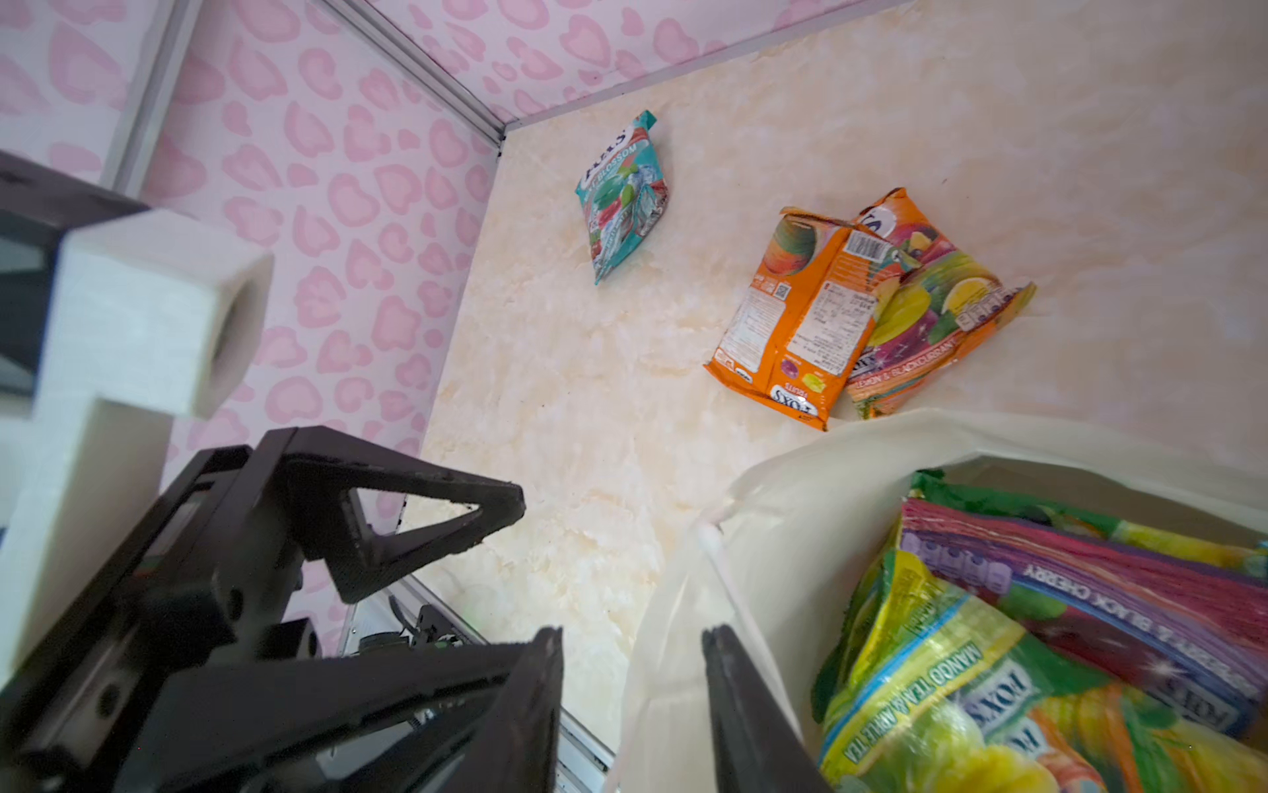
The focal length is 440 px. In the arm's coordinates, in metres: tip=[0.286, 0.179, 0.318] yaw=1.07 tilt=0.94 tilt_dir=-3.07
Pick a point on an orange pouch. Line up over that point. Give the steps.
Orange pouch: pixel (825, 282)
Going straight down, the gripper lands at: (869, 565)
Offset right in the image ≈ 0.003 m
Offset up in the image ≈ 0.202 m
Image right, in the arm's axes = (cos(yaw), sin(yaw)) = (cos(1.07), sin(1.07)) = (0.480, 0.877)
Image up, in the arm's axes = (-sin(yaw), cos(yaw)) = (-0.877, 0.480)
Move = offset right × image right + offset up × image up = 0.003 × (0.480, 0.877) + 0.202 × (-0.877, 0.480) = (-0.176, 0.100) m
New position = tip + move = (0.286, 0.179) + (-0.176, 0.100) = (0.110, 0.279) m
Distance to move = √((-0.176)² + 0.100²) = 0.202 m
Lined up already (within 0.02 m)? 0.202 ≥ 0.02, so no
